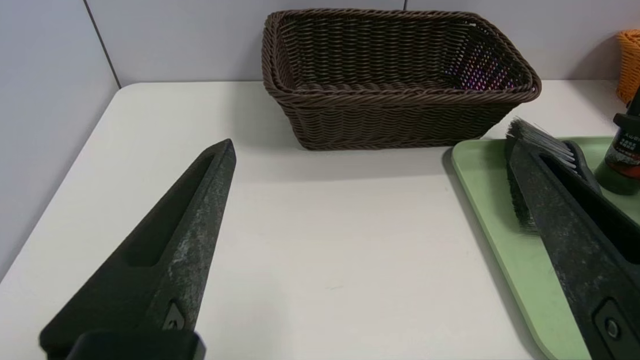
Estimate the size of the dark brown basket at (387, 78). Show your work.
Real size ≈ 29.6 cm
Edge pixels: (264, 79), (539, 79)
Size in the image = 539 − 264 = 275 px
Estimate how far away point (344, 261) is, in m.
0.336
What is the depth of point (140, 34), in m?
0.484
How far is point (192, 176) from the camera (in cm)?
9.7
